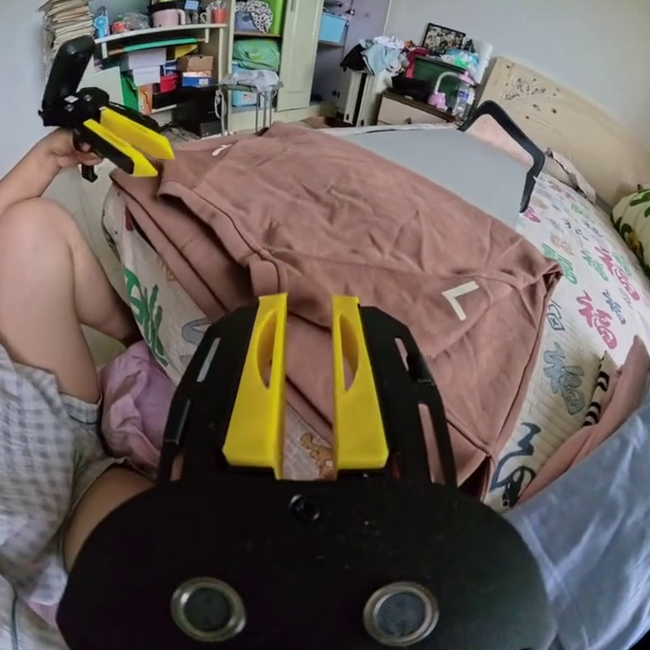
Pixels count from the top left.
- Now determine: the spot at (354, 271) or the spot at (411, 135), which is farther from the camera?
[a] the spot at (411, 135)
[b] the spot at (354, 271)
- [a]
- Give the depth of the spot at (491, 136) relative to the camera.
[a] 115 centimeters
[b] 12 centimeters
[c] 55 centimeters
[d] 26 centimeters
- [a]
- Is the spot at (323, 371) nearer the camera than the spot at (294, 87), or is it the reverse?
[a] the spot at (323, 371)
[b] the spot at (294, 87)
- [a]
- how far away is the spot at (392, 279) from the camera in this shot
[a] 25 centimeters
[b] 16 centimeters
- [a]
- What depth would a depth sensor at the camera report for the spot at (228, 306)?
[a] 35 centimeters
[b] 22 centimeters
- [b]
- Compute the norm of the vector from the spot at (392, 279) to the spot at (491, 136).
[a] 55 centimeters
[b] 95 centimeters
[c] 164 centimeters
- [c]
